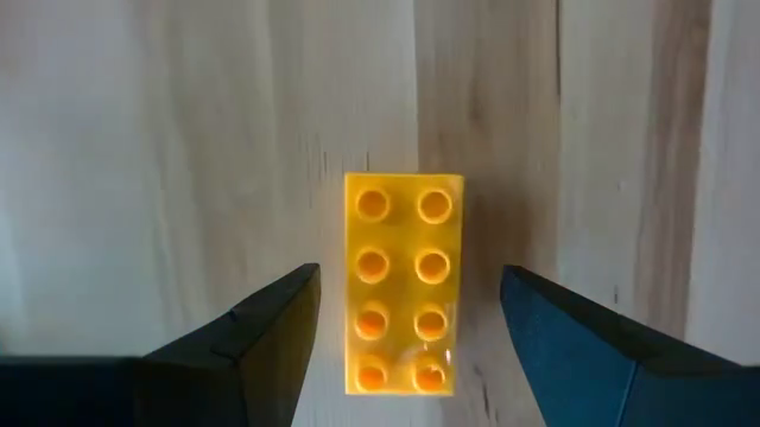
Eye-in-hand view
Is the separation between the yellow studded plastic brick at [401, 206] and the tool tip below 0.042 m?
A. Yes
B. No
A
